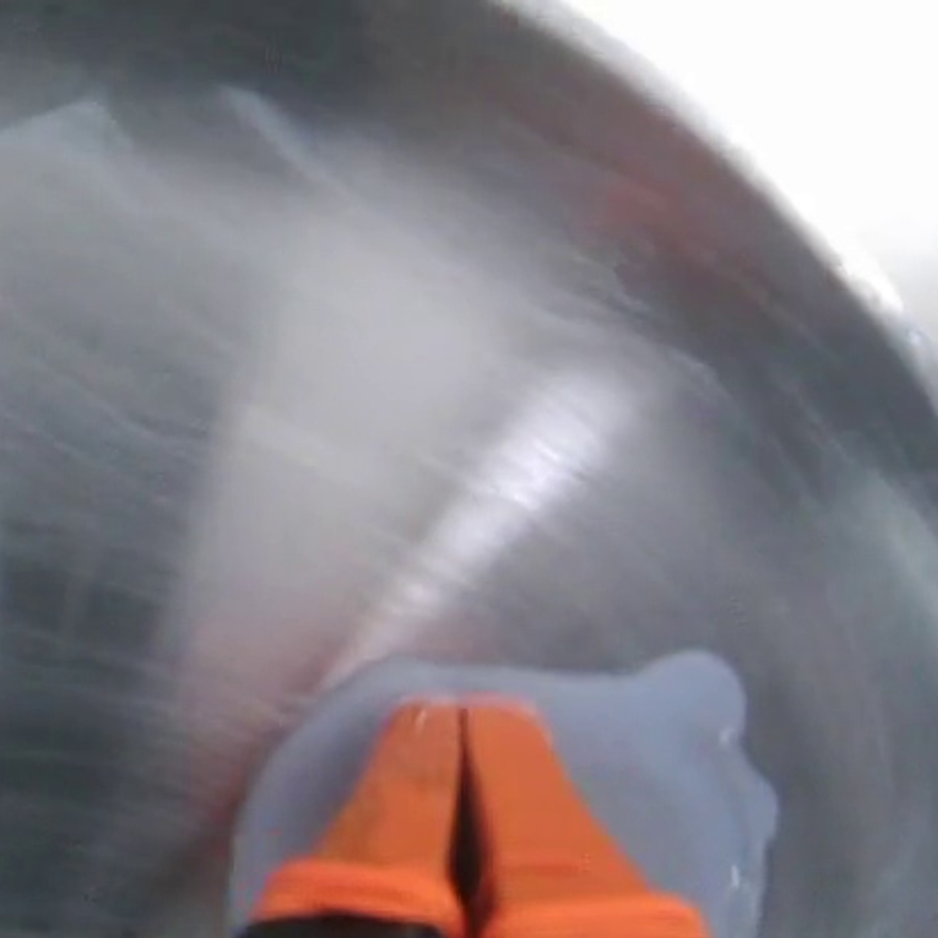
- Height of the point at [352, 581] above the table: 0 cm
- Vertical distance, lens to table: 11 cm
